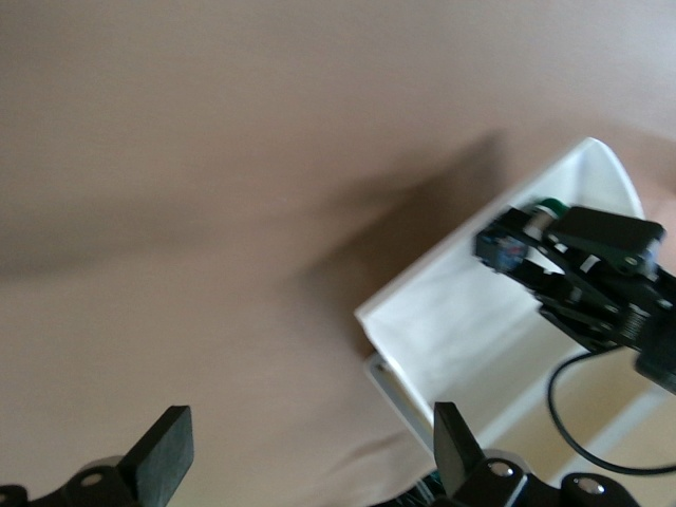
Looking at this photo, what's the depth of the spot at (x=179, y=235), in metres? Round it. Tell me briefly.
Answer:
Measured from the camera, the spot at (x=179, y=235) is 0.30 metres away.
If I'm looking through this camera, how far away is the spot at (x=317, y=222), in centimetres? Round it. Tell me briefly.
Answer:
Measured from the camera, the spot at (x=317, y=222) is 36 centimetres away.
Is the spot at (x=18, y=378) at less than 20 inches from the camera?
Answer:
yes
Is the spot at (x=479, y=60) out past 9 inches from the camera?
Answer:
yes
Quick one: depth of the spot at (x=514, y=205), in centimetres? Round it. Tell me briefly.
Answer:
The spot at (x=514, y=205) sits 35 centimetres from the camera.
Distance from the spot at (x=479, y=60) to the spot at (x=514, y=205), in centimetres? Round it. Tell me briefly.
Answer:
The straight-line distance between the spot at (x=514, y=205) and the spot at (x=479, y=60) is 13 centimetres.
